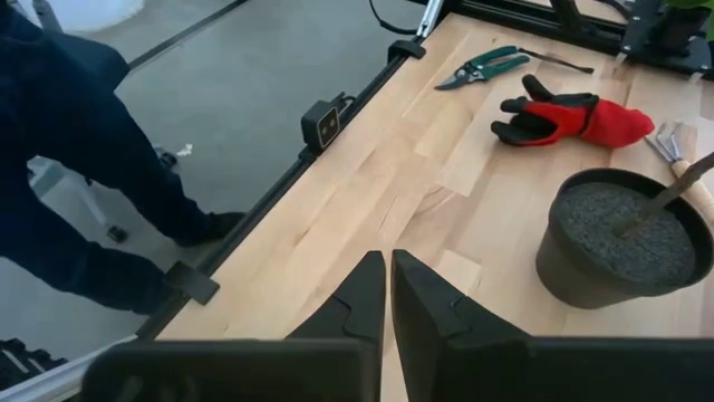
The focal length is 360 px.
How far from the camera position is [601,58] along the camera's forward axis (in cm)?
60.4

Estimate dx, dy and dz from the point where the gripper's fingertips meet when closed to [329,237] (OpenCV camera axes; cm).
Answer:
(-3.8, 2.1, 30.6)

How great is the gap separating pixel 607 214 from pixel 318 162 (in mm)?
326

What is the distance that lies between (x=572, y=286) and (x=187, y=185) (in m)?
1.545

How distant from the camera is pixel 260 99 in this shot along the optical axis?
1.888 meters

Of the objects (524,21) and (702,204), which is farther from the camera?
(524,21)

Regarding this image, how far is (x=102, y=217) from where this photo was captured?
1.448m

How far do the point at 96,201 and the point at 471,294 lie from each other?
1642mm

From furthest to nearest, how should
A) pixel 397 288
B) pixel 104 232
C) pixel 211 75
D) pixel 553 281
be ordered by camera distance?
pixel 211 75 → pixel 104 232 → pixel 553 281 → pixel 397 288

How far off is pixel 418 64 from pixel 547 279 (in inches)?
15.99

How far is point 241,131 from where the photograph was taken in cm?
174.9

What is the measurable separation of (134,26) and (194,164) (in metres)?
1.442

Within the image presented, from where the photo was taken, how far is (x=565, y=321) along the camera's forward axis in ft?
1.158

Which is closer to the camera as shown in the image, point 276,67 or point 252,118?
point 252,118

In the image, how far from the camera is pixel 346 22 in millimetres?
2309

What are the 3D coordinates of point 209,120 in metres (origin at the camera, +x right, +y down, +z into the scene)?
(-0.727, -0.418, 1.813)

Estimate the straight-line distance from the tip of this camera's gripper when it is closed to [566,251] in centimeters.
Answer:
26.7

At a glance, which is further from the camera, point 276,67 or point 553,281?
point 276,67

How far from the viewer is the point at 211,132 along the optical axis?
5.778 feet

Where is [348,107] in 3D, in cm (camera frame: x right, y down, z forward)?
(-0.7, -14.3, 54.2)

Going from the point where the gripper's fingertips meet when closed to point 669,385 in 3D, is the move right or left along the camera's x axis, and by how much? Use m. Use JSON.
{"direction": "right", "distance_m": 0.021}

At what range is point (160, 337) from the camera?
0.353 metres

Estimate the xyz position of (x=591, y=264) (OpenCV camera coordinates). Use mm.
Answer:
(193, 49, 290)

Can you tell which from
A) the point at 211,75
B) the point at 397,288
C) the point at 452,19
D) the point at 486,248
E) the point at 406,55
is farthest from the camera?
the point at 211,75

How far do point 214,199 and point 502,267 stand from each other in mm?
1351

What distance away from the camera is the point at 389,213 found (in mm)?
432

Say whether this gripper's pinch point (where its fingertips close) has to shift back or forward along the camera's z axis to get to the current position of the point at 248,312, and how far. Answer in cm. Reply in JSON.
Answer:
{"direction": "forward", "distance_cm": 25.7}
